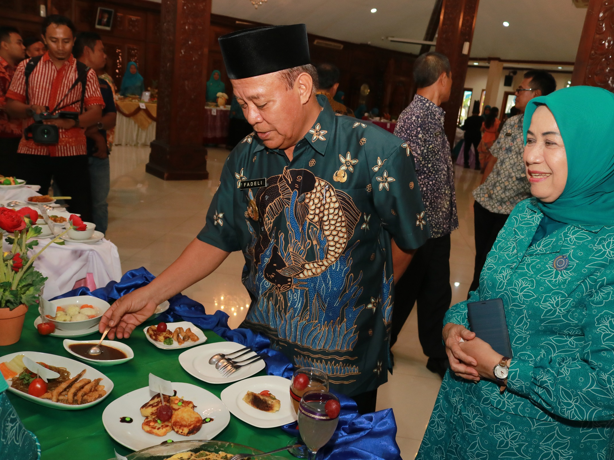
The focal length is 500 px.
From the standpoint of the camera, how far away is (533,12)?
13.0 metres

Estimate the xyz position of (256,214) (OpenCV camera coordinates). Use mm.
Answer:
(-145, -44, 1446)

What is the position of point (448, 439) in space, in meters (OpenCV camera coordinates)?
(0.38, 0.57, 1.34)

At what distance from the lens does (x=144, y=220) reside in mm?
5188

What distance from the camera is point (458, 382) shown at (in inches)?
51.7

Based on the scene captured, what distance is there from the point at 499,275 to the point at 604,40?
197 cm

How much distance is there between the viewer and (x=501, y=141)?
3.39 m

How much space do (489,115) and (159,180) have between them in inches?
287

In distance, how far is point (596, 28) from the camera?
8.26 ft

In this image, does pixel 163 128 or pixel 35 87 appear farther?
pixel 163 128

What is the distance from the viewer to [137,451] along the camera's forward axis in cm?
87

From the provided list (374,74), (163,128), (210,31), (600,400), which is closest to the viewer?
(600,400)

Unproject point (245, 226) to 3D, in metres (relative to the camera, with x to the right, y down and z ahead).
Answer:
(-0.18, -0.01, 1.50)

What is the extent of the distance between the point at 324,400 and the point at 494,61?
1798 cm

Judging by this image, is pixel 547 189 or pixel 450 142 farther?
pixel 450 142

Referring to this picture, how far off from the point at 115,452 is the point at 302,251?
2.16 feet

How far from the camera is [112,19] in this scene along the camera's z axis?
11564 millimetres

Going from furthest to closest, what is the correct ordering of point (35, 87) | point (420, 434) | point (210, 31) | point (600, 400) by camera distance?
point (210, 31), point (35, 87), point (420, 434), point (600, 400)

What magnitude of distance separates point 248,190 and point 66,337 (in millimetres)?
638

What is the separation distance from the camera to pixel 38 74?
3328 millimetres

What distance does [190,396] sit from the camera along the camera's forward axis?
1131mm

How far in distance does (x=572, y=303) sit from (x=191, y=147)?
681cm

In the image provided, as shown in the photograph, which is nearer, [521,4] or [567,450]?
[567,450]
